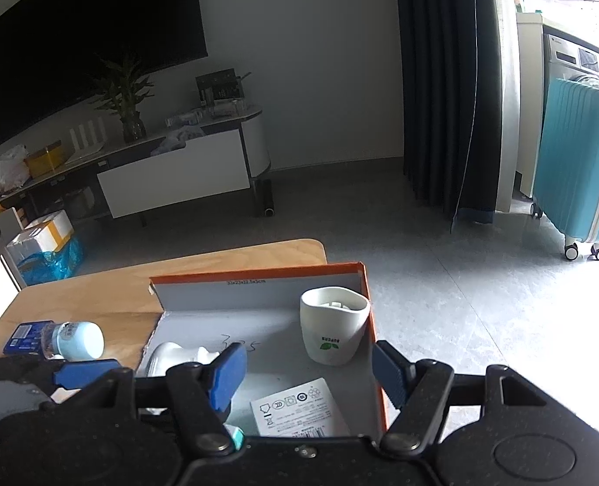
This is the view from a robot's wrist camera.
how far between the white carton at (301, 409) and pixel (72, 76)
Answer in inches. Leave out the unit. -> 68.3
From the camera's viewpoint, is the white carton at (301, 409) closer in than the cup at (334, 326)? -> Yes
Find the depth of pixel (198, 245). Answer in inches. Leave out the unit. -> 48.7
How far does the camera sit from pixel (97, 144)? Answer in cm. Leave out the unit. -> 134.6
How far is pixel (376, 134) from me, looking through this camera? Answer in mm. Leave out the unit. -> 1524
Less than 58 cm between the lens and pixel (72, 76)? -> No
